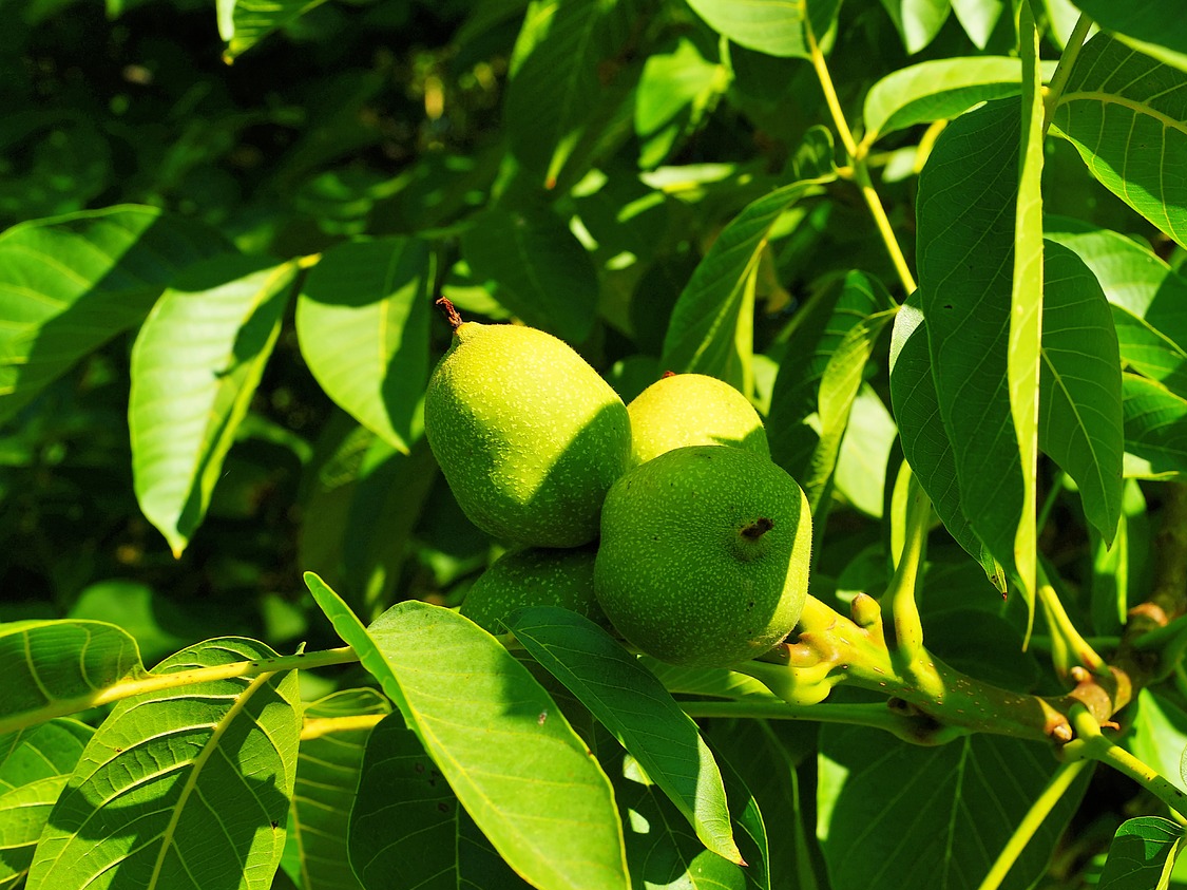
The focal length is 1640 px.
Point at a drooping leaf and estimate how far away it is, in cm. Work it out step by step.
Location: (973, 313)
Edge pixels: (969, 114), (1004, 568)
Size in pixels = √((1004 - 969)² + (568 - 114)²) = 455 px
Actual size ≈ 8.5 cm
Depth = focal length × actual size / size in pixels = 1640 × 8.5 / 455 = 30.6 cm
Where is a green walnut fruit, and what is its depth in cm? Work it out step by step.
Location: (524, 434)
Edge pixels: (446, 304), (587, 543)
Size in pixels = √((587 - 446)² + (543 - 304)²) = 277 px
Actual size ≈ 5.7 cm
Depth = focal length × actual size / size in pixels = 1640 × 5.7 / 277 = 33.7 cm
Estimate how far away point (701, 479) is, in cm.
31.9
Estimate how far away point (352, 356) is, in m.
0.475
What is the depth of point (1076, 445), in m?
0.321
